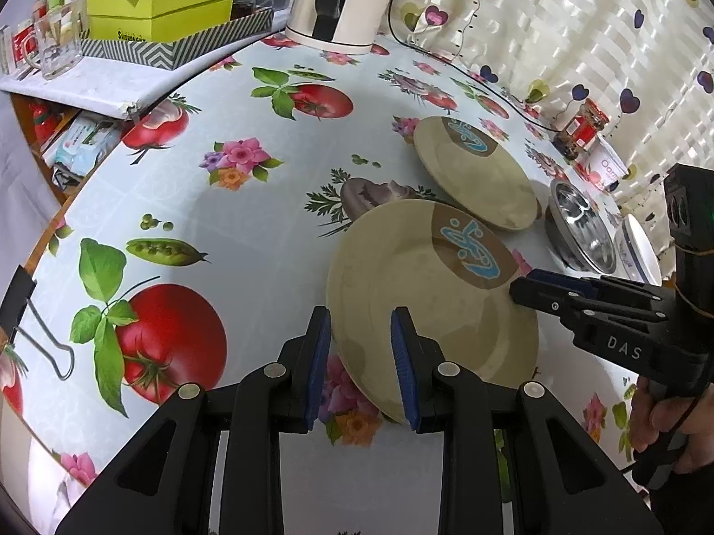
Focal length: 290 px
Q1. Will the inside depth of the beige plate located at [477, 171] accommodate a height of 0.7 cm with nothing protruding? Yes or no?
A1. yes

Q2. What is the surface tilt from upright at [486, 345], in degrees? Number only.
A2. 81

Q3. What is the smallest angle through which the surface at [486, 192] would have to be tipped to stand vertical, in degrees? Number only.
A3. 88

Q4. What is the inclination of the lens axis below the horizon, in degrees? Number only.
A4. 58

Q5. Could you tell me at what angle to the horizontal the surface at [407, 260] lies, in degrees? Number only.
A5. 14

